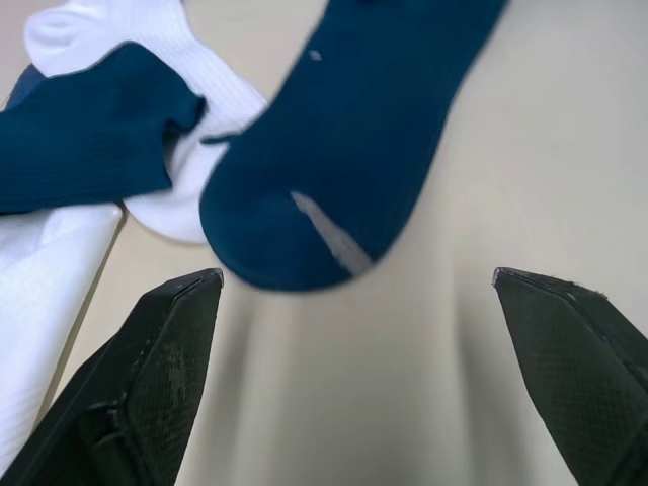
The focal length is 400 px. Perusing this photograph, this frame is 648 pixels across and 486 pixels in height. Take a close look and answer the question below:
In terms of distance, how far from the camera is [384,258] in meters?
0.150

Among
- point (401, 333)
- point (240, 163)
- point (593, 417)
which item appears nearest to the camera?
point (593, 417)

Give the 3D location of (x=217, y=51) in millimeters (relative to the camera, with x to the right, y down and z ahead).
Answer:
(-62, -113, 232)

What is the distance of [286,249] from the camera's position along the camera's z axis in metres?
0.153

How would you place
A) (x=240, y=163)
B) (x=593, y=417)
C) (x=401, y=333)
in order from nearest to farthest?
(x=593, y=417) < (x=401, y=333) < (x=240, y=163)

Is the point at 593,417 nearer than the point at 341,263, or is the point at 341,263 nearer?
the point at 593,417

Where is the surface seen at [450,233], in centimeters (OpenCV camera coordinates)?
(4.8, -0.4, 14.8)

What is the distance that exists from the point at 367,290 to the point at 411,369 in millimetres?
32

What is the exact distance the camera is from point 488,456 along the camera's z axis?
11.3 cm

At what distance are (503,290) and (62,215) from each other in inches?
7.14

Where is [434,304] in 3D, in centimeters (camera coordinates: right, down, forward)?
(3.9, 2.1, 13.8)

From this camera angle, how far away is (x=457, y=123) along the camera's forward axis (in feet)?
0.555

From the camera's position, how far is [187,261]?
0.169 m

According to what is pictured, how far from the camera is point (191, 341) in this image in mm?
79

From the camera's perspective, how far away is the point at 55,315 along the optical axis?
6.21 inches

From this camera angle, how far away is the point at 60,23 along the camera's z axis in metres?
0.246

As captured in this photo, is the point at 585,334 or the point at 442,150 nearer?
the point at 585,334

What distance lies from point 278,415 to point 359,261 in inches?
2.38

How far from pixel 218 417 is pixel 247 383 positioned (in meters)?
0.015

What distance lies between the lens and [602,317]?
67 mm

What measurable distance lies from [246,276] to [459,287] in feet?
0.258

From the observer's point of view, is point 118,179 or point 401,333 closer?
point 401,333

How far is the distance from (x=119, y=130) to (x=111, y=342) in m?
0.153
